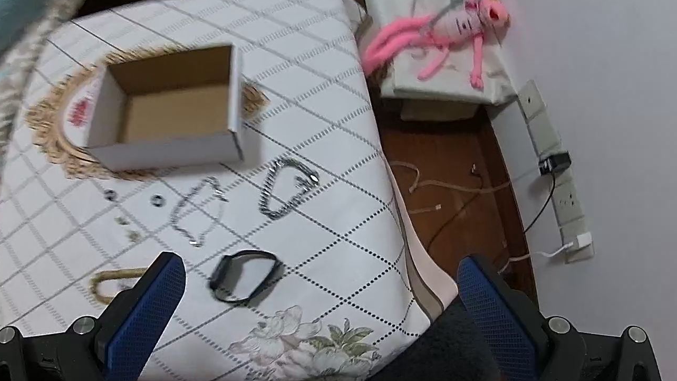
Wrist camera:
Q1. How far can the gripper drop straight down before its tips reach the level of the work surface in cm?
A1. The drop is 21.0 cm.

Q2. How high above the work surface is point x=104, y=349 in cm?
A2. It's 27.0 cm up.

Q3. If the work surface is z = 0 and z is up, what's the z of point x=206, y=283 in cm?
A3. Its height is 0.0 cm.

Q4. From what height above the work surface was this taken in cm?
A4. The camera is at 34.3 cm.

